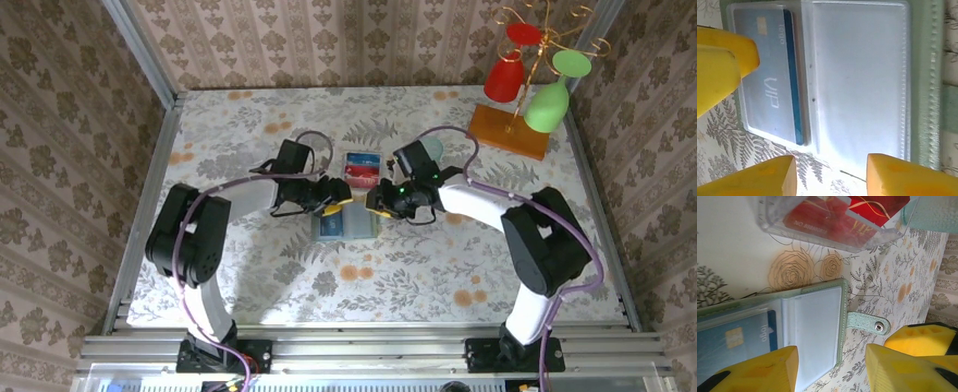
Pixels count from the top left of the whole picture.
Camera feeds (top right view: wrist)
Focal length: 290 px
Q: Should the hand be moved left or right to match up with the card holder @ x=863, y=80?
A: right
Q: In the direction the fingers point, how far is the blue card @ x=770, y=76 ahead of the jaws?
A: 97 mm
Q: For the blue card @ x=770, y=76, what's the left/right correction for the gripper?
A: left 38 mm
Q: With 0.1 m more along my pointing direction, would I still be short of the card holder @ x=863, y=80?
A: nope
